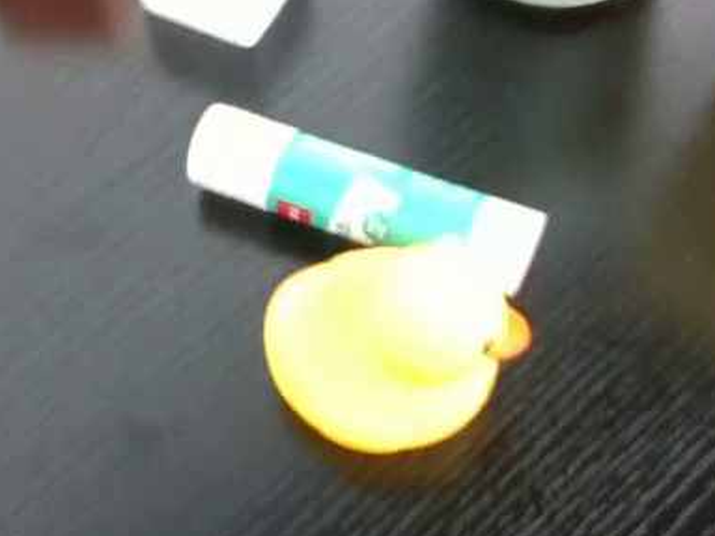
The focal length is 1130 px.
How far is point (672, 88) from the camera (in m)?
0.27
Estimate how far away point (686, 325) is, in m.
0.24
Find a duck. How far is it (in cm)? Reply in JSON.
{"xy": [387, 350], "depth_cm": 21.3}
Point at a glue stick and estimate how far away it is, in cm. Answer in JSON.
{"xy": [364, 204], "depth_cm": 24.2}
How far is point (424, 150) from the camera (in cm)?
27.0
